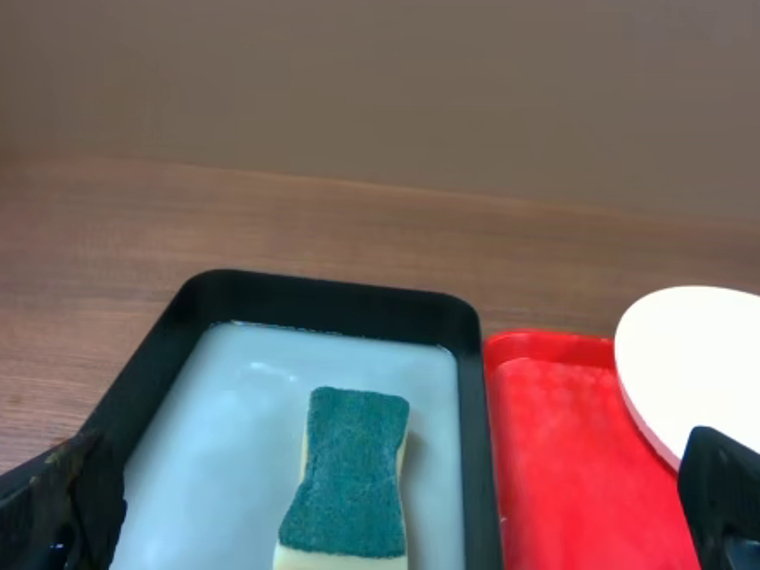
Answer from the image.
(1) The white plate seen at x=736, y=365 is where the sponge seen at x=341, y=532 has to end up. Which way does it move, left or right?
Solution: right
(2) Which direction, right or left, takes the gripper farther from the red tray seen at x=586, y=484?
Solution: left
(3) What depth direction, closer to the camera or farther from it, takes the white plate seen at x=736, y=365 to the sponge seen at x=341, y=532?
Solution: closer
